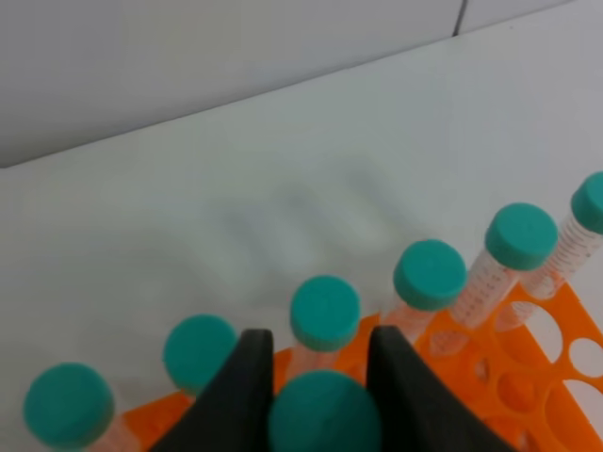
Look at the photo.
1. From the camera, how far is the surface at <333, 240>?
13.7 inches
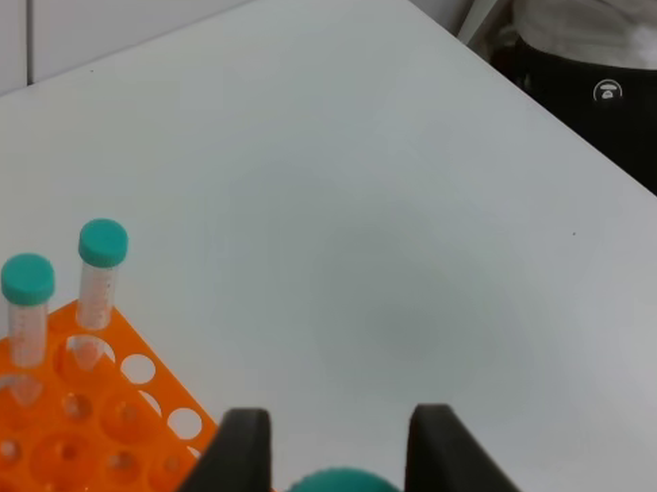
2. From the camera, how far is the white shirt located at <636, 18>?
28.3 inches
